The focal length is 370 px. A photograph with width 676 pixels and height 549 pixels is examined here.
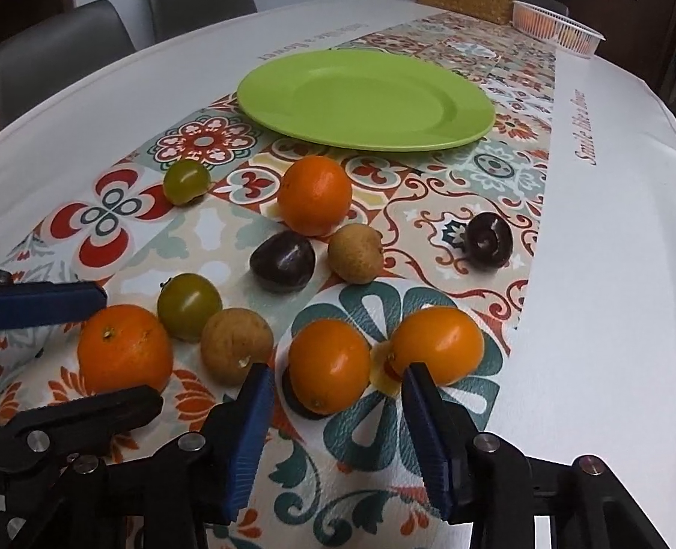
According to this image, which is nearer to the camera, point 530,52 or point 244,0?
point 530,52

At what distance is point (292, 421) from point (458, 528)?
76 millimetres

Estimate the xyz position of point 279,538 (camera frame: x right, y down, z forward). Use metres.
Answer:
(-0.020, 0.091, 0.103)

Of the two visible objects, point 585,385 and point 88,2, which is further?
point 88,2

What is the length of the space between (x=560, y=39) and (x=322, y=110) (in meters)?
0.795

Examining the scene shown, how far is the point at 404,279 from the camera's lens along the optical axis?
7.03 inches

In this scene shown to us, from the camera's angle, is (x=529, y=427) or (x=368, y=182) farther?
(x=368, y=182)

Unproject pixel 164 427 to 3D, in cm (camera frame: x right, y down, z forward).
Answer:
(-6.9, 6.1, 12.6)

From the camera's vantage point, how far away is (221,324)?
131 millimetres

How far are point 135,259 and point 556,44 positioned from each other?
3.239 ft

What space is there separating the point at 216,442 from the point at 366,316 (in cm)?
9.8

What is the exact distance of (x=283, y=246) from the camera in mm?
161

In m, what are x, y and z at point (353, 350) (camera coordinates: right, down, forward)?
(0.005, 0.026, 0.124)

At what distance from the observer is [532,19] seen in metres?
0.664

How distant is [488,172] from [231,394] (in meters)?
0.222

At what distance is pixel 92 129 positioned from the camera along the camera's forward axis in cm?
28.4

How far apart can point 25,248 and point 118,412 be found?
174 millimetres

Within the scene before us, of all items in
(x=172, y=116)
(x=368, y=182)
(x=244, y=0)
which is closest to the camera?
(x=368, y=182)

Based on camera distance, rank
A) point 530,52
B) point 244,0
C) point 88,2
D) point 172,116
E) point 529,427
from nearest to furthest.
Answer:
point 529,427 < point 172,116 < point 530,52 < point 88,2 < point 244,0

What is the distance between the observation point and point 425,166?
0.244 metres

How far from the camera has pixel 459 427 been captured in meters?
0.083

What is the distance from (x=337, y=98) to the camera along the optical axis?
0.300m

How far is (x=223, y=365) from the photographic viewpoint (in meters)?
0.126
